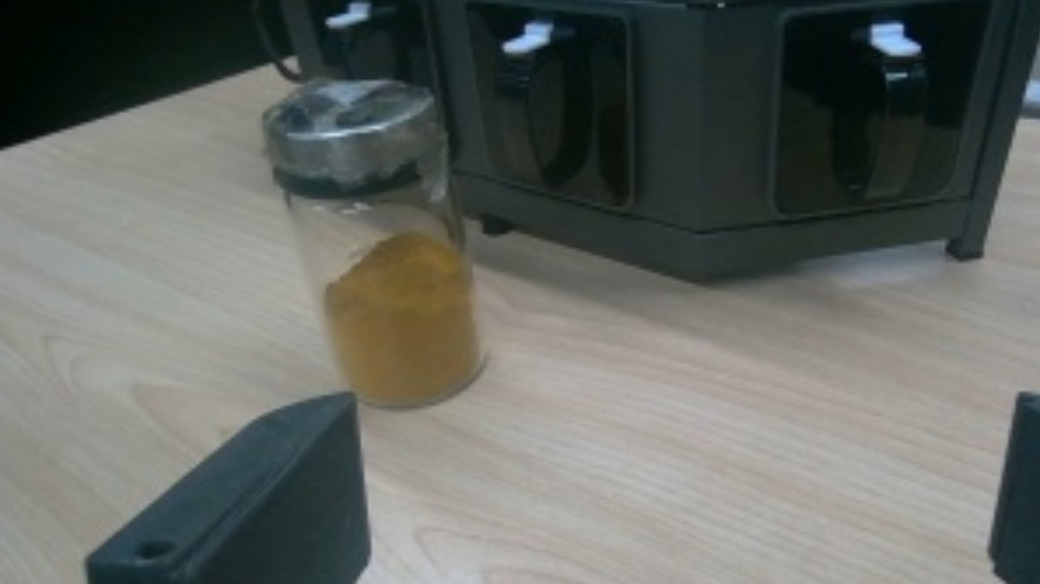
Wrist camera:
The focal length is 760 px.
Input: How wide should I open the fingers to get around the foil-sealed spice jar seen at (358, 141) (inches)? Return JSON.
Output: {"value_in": 2.2}
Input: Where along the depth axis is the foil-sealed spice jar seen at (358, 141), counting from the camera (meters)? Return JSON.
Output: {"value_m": 0.230}
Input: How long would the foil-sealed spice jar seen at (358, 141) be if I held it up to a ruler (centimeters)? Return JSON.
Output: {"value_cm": 11.6}
